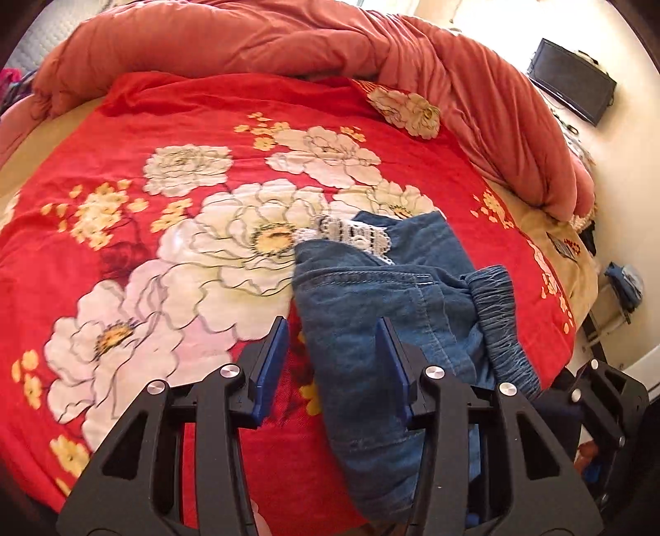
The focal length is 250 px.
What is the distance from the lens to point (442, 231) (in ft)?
0.778

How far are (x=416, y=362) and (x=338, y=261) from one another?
0.269ft

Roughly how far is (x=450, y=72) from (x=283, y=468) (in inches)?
30.04

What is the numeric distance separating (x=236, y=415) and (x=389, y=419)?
7.7 cm

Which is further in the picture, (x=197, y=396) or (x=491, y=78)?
(x=491, y=78)

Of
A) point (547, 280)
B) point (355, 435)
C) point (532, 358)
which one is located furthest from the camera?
point (547, 280)

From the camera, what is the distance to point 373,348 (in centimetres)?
12.2

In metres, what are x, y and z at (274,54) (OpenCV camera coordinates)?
(-0.111, -0.426, 0.376)

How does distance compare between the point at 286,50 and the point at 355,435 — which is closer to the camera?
the point at 355,435

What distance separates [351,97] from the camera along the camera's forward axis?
1.466ft

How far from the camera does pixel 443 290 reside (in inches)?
5.82

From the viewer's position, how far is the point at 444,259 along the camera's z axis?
0.219 metres

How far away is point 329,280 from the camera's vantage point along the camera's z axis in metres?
0.142

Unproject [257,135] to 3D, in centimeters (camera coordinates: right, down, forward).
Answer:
(-10.2, -18.5, 32.0)

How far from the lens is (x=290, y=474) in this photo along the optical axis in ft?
0.344

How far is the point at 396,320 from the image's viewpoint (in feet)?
0.436

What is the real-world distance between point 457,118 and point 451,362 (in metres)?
0.603

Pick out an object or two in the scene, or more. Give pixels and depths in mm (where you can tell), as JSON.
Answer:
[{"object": "black TV", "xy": [572, 79]}, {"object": "rumpled pink duvet", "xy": [263, 37]}, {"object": "red floral bedspread", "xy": [164, 230], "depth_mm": 187}]
